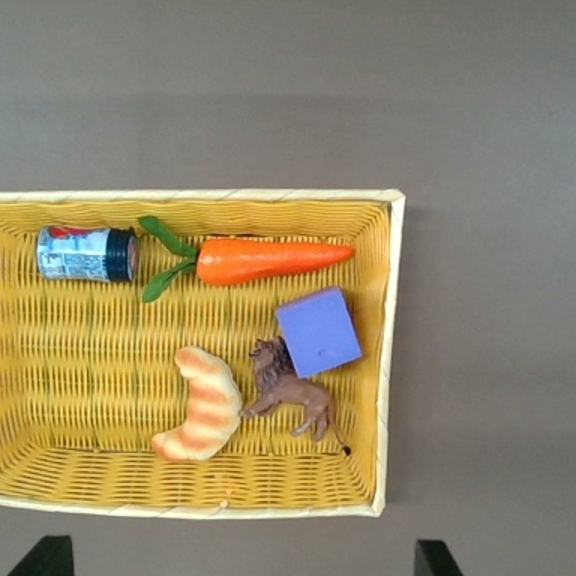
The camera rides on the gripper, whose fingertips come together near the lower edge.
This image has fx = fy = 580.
- How far apart are the jaw tips and the toy carrot at (222, 263)?
- The fingertips are 381 mm from the toy carrot at (222, 263).
- From the wrist camera view, is the striped orange croissant toy at (213, 414) on the gripper's left side?
- Yes.
- What is the forward (approach-axis) distance from the jaw tips to the striped orange croissant toy at (213, 414)?
- It's 375 mm.
